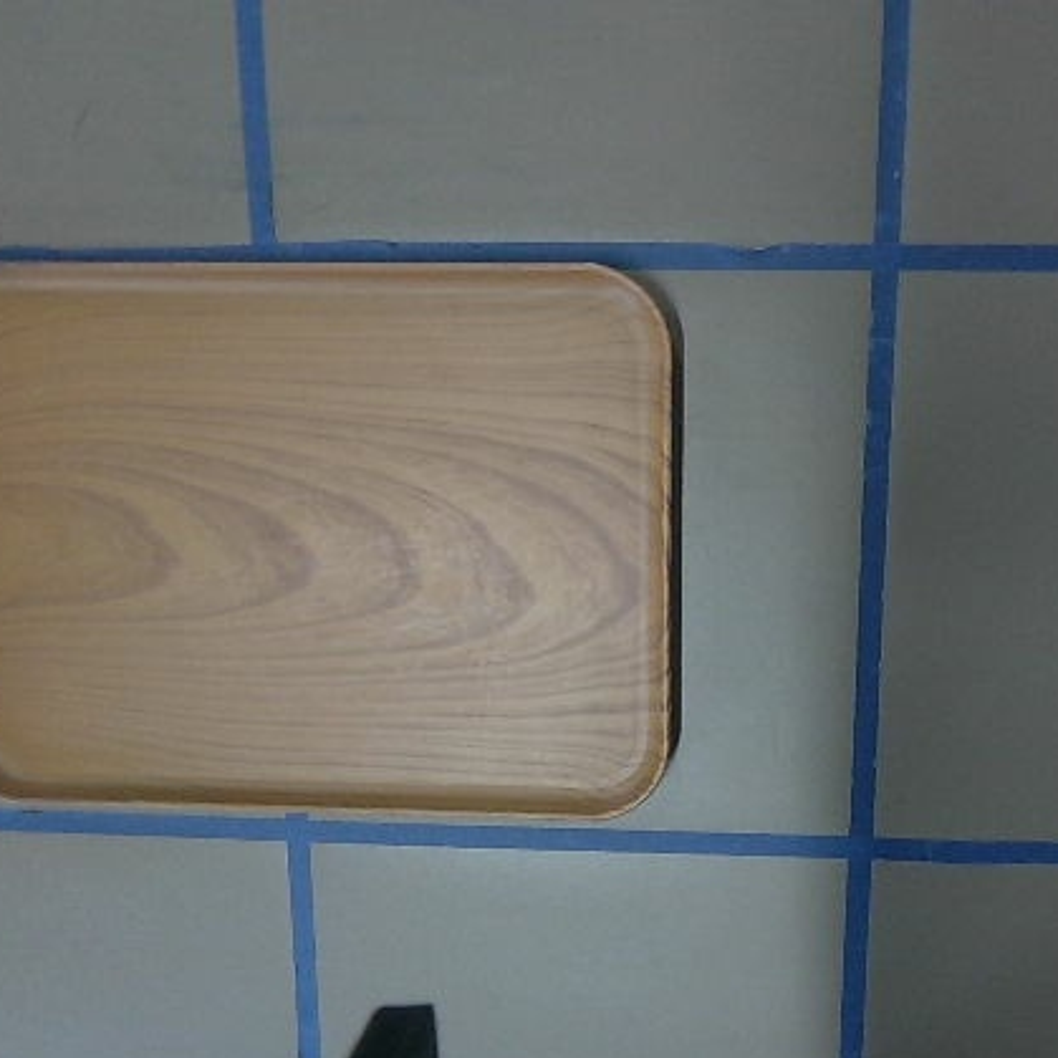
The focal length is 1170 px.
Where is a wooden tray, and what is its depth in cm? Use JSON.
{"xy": [281, 531], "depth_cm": 47.9}
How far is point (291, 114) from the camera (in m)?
0.447
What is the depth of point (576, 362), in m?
0.458
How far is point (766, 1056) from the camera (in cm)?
51.5
